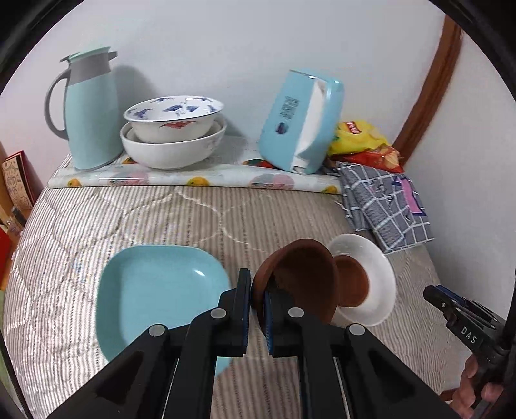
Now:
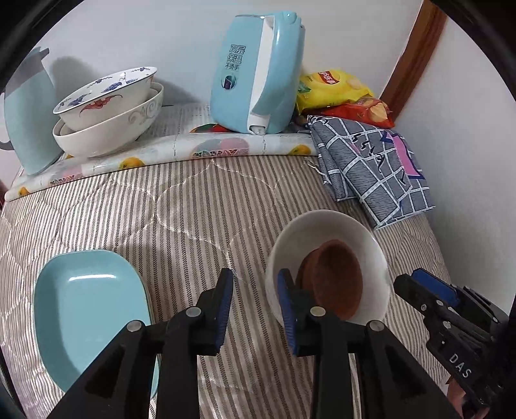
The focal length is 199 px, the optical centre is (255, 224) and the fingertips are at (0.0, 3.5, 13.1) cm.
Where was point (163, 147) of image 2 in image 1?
[228, 173]
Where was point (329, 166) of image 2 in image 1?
[352, 204]
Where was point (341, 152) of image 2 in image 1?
[362, 194]
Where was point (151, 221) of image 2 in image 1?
[218, 232]
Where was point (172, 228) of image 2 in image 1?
[237, 239]
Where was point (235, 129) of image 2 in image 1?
[281, 167]
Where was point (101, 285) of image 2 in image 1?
[174, 276]
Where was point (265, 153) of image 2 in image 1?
[304, 189]
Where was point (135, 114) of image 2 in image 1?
[209, 141]
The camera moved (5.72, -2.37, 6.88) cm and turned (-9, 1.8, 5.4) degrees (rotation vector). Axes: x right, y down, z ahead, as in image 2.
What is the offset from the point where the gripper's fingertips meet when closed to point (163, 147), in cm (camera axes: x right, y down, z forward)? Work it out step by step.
In image 1: (228, 173)
Lens distortion: too large to triangulate
Depth ≈ 22.9 cm
Right of the camera ≈ -12.1 cm
Down from the camera ≈ -10.2 cm
From the fingertips = (right, down, depth) - fingertips = (-12.1, -10.2, 22.9) - (0.0, 3.5, 13.1) = (-12.1, -13.7, 9.8) cm
Would closing now pinch that exact spot? no
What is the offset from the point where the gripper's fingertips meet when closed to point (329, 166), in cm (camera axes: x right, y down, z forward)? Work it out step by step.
In image 1: (352, 204)
Lens distortion: too large to triangulate
Depth ≈ 26.2 cm
Right of the camera ≈ 10.7 cm
Down from the camera ≈ -8.2 cm
From the fingertips = (right, down, depth) - fingertips = (10.7, -8.2, 26.2) - (0.0, 3.5, 13.1) = (10.7, -11.7, 13.1) cm
Would closing now pinch that exact spot? no
